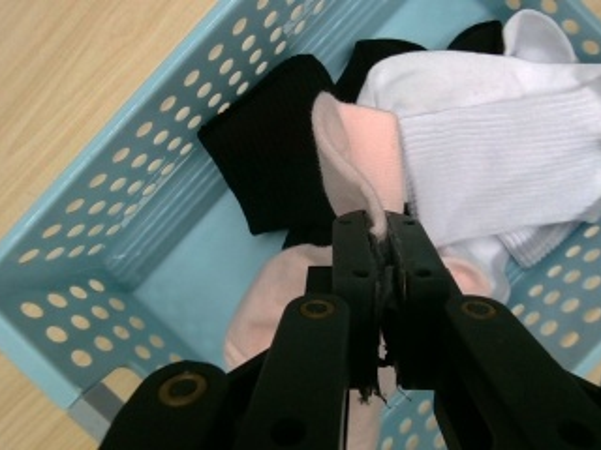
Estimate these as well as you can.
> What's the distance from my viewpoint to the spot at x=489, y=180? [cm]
20.7 cm
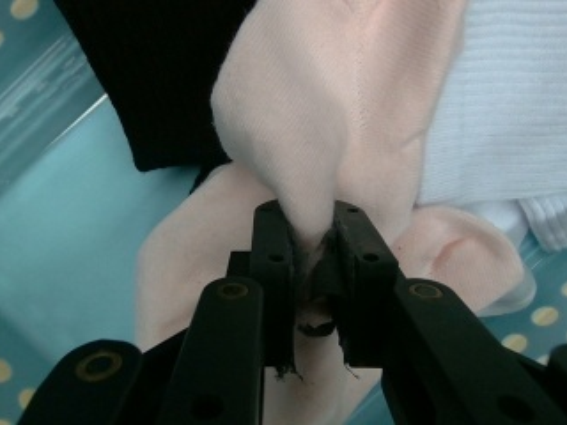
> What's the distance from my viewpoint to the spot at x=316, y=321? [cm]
8.7 cm
